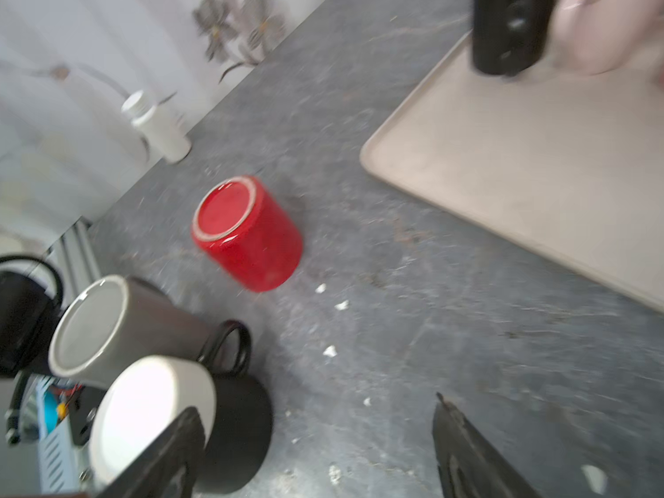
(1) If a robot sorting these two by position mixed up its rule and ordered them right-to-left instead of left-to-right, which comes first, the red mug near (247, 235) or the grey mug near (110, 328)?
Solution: the red mug
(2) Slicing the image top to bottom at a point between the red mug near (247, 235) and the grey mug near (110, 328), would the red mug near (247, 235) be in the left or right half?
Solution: right
